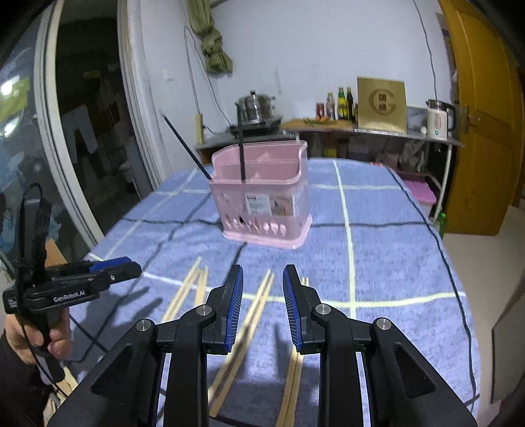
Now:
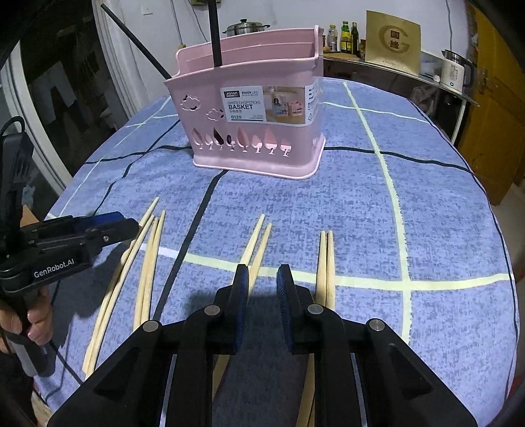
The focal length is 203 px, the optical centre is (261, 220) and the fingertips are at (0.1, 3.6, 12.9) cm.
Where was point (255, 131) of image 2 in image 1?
[265, 220]
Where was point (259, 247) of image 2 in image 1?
[267, 286]
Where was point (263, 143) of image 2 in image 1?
[270, 227]
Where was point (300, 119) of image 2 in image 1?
[291, 214]
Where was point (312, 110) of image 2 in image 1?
[298, 207]
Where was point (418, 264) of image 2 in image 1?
[362, 292]
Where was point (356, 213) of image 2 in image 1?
[324, 266]
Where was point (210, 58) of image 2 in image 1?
[237, 169]
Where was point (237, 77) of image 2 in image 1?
[254, 188]
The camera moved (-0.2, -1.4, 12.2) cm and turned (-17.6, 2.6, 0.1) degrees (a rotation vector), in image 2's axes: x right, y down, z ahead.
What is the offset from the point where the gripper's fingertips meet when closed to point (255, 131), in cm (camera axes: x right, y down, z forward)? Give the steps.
In image 1: (265, 220)
Lens distortion: too large to triangulate
Depth by eye ≈ 16.6 cm
Right of the camera ≈ -0.5 cm
Down from the camera ≈ -7.8 cm
Offset = (right, down, depth) − fingertips = (-0.5, -7.8, 16.6) − (0.1, 3.6, 12.9) = (-0.6, -11.4, 3.7) cm
Would closing now pinch that exact spot? no
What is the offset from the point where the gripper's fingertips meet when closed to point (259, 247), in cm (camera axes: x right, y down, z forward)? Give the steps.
In image 1: (267, 286)
Lens distortion: too large to triangulate
Depth by eye ≈ 14.3 cm
Right of the camera = (x − centre x) × depth ÷ focal length = (259 − 261) × 14.3 ÷ 203 = -0.1 cm
Down from the camera = (y − centre y) × depth ÷ focal length = (247 − 220) × 14.3 ÷ 203 = 1.9 cm
Offset = (right, down, depth) − fingertips = (-0.1, 1.9, 14.3) − (0.1, 3.6, 12.9) = (-0.2, -1.7, 1.4) cm
Would closing now pinch that exact spot? no
